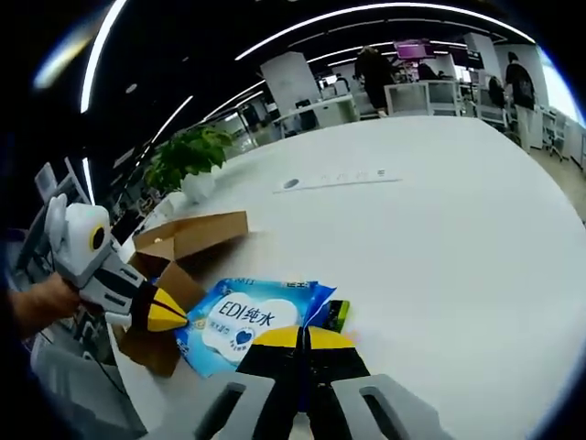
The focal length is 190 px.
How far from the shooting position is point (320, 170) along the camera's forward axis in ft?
1.513

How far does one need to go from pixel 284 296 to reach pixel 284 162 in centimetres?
55.6

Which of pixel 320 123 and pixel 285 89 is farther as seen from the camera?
pixel 285 89

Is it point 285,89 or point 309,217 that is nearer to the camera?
point 309,217

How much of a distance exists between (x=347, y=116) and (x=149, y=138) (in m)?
5.679

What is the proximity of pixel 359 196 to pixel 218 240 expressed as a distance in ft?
0.803

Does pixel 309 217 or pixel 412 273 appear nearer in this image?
pixel 412 273

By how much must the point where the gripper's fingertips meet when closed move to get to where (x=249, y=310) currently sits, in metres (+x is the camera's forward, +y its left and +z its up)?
(0.036, 0.059, -0.013)

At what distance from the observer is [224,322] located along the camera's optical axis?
0.161 meters

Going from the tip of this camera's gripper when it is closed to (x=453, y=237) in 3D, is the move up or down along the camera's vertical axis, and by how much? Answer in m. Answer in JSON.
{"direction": "up", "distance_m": 0.052}

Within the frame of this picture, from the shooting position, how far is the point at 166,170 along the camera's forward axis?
1.787ft

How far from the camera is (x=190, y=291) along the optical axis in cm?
23.5

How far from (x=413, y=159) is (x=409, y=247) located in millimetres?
258

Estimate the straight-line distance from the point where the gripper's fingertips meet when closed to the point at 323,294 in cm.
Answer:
1.5

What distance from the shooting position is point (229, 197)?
57.8 centimetres

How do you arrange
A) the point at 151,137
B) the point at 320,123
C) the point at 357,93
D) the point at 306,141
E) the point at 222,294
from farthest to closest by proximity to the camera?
the point at 151,137 > the point at 320,123 > the point at 357,93 > the point at 306,141 > the point at 222,294

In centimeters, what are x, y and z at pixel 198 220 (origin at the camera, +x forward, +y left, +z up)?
(41.7, 24.8, 3.6)

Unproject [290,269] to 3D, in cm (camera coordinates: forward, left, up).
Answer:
(25.6, 1.5, -4.5)

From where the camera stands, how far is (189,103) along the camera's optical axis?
3845 mm

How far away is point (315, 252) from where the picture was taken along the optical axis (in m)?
0.263

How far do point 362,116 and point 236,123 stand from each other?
4.126 metres

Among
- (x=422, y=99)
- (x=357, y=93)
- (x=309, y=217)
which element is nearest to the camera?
(x=309, y=217)

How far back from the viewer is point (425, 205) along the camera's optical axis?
24.4cm

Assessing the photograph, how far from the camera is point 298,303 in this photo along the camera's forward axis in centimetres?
14.9

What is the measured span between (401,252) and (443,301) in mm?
80

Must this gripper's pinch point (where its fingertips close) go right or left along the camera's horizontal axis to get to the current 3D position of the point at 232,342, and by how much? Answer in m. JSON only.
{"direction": "left", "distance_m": 0.069}

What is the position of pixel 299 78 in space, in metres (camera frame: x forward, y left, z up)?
(4.031, 0.049, 4.311)
